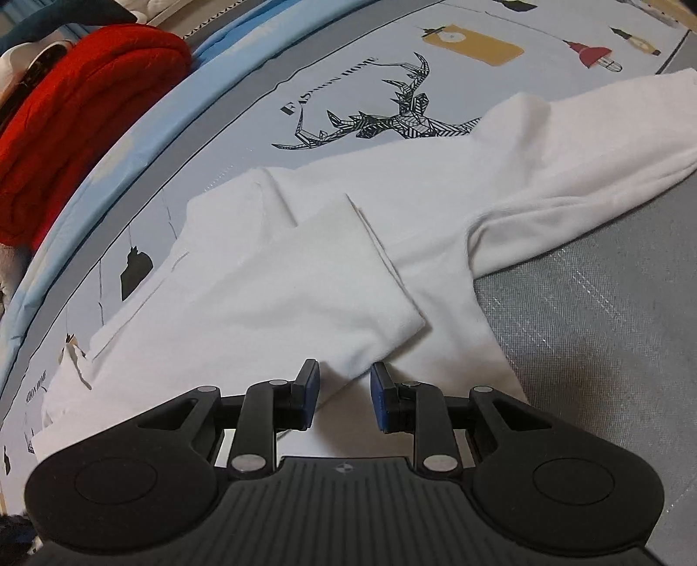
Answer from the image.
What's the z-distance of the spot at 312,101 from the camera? The camera is 29.7 cm from the spot at 312,101.
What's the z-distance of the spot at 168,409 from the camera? The camera is 7.5 cm from the spot at 168,409.
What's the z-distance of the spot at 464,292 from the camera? The camera is 17.2 cm from the spot at 464,292.
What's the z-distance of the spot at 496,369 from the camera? The camera is 15.4 cm from the spot at 496,369.
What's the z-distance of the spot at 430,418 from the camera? The camera is 7.7 cm from the spot at 430,418.
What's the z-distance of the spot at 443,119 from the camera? The camera is 23.0 cm from the spot at 443,119.
